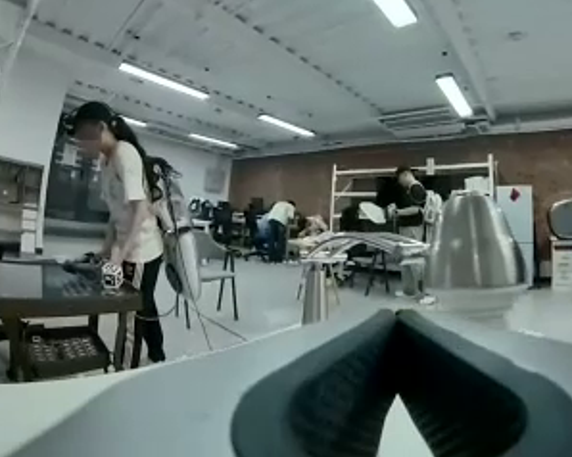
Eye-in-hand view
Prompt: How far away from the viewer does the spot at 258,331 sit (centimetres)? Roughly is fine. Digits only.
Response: 262

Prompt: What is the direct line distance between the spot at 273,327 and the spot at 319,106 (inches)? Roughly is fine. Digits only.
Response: 141

